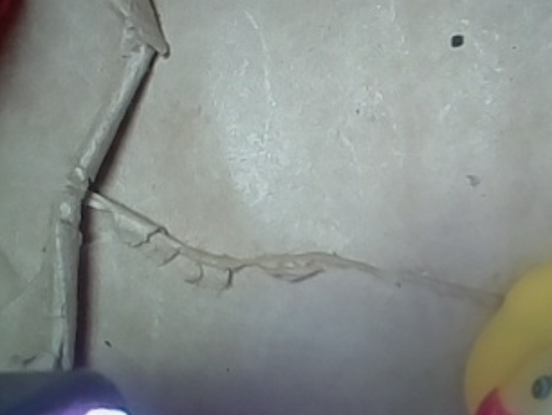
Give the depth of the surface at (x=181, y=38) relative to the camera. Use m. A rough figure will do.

0.11

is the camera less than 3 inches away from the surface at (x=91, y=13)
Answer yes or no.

No

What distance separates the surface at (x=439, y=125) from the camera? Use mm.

91

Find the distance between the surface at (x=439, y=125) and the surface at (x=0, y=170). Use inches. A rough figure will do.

3

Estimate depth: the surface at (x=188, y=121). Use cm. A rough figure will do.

10

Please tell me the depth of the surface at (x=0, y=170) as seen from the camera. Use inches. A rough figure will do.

4

